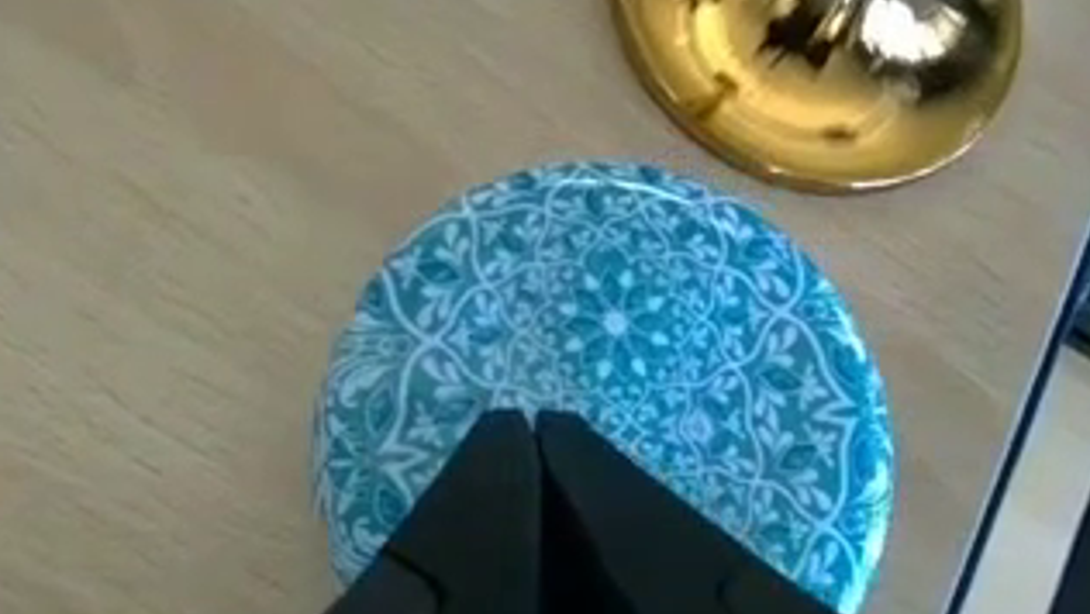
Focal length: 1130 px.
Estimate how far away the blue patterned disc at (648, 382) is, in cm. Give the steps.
Physical span: about 6.3 cm
Opposite edges: (333, 363), (884, 397)
Span in the image = sqrt((884 - 333)^2 + (397 - 363)^2) = 552 px
Depth = focal length * physical span / span in the image = 1130 * 6.3 / 552 = 12.9 cm
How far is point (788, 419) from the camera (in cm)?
12.5
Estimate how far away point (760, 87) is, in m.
0.165
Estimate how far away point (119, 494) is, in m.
0.146
